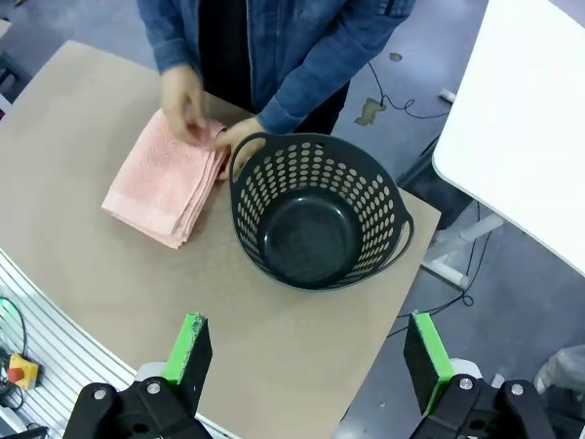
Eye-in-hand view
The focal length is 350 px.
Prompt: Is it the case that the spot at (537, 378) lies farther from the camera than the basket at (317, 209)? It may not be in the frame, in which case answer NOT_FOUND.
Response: Yes

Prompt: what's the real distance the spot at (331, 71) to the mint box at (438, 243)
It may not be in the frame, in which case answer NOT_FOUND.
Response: NOT_FOUND

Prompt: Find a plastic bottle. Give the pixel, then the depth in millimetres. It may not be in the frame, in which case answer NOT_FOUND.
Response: NOT_FOUND

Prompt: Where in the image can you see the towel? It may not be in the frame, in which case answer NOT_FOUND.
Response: (166, 180)

